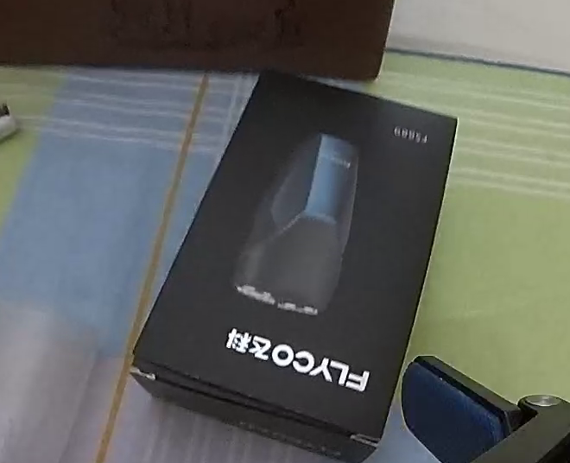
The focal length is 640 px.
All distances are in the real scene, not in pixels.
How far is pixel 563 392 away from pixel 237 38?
203 mm

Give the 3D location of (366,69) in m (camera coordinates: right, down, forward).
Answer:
(0.039, -0.074, 0.293)

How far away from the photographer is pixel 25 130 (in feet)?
0.93

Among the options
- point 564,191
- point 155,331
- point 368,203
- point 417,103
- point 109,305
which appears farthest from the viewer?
point 417,103

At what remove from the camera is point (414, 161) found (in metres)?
0.23

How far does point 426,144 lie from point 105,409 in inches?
5.92

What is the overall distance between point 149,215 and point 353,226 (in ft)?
0.31

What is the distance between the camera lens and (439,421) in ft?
0.38

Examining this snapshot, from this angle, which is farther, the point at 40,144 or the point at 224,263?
the point at 40,144

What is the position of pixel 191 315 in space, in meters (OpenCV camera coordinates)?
(-0.028, 0.026, 0.195)

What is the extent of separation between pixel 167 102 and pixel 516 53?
0.18 m

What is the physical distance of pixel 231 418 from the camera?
0.20 m

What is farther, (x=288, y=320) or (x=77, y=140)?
(x=77, y=140)

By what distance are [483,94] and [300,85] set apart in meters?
0.11

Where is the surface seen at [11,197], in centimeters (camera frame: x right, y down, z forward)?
(-11.9, -1.5, 26.6)

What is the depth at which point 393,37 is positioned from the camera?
1.036 feet

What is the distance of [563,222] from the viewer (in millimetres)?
267

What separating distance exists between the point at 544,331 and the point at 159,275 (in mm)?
155

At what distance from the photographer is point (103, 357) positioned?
23.2 centimetres

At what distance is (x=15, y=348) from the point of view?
0.23m

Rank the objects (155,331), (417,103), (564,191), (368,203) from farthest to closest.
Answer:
(417,103) > (564,191) > (368,203) > (155,331)

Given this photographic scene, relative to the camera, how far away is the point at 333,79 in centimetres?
30.2

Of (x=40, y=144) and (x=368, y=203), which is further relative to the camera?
(x=40, y=144)
